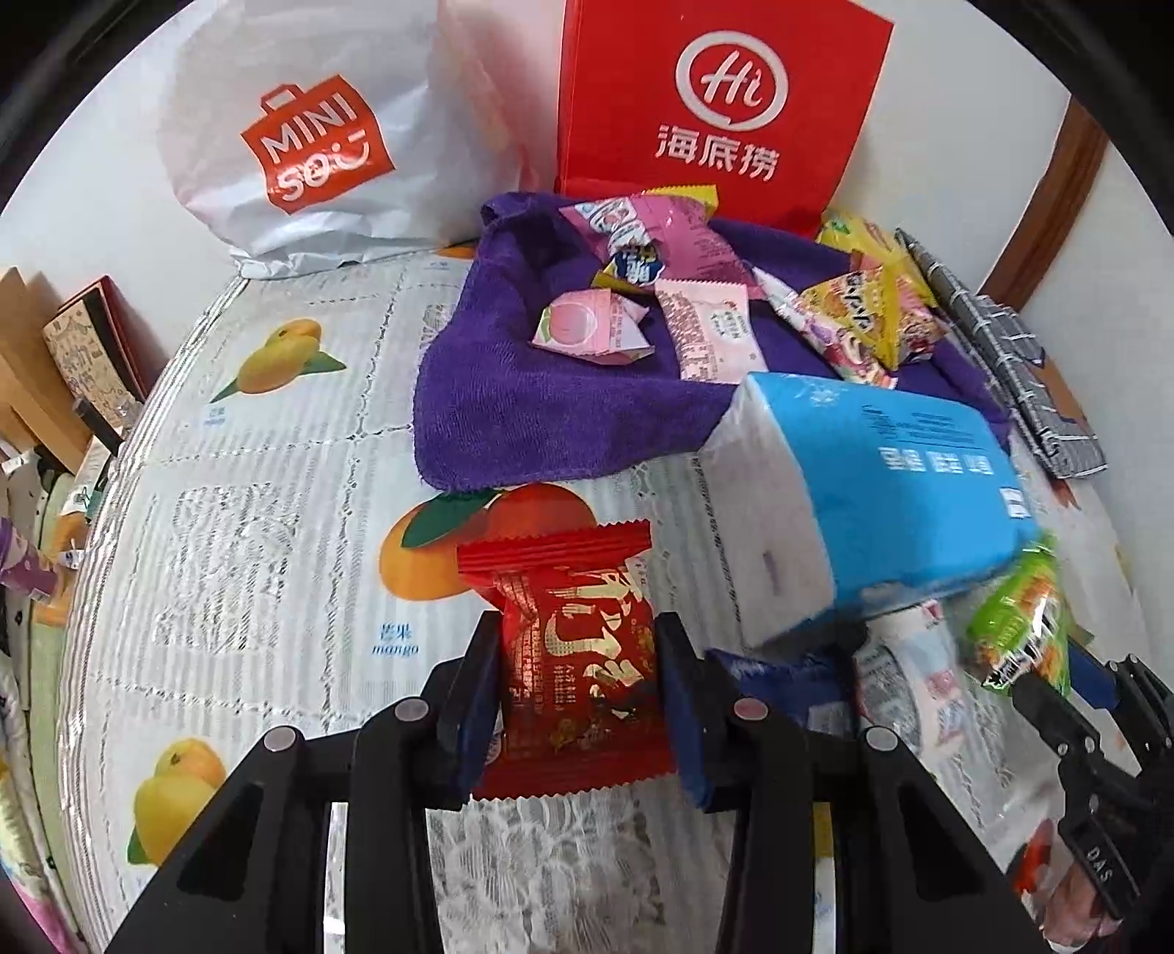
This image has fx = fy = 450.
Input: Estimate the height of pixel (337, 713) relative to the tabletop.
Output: 0.0 centimeters
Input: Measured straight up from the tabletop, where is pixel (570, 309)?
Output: 3.1 centimeters
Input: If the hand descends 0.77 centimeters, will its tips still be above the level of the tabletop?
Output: Yes
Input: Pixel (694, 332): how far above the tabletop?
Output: 2.0 centimeters
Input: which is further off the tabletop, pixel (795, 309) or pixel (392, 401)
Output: Pixel (795, 309)
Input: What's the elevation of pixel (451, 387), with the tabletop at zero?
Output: 3.2 centimeters
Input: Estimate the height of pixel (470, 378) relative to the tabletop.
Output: 3.5 centimeters
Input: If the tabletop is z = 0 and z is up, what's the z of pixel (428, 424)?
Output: 2.2 centimeters
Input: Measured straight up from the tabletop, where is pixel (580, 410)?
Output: 2.9 centimeters
